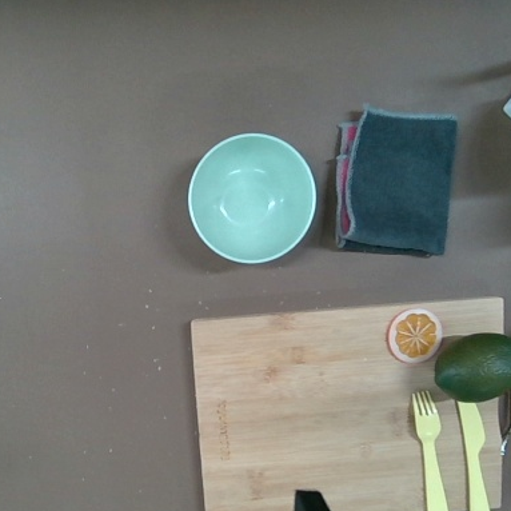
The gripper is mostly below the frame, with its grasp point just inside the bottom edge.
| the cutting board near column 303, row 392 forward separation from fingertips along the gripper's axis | 37.6 centimeters |
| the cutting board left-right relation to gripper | right |
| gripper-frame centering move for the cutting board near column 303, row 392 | right: 14.4 centimeters, down: 6.8 centimeters |
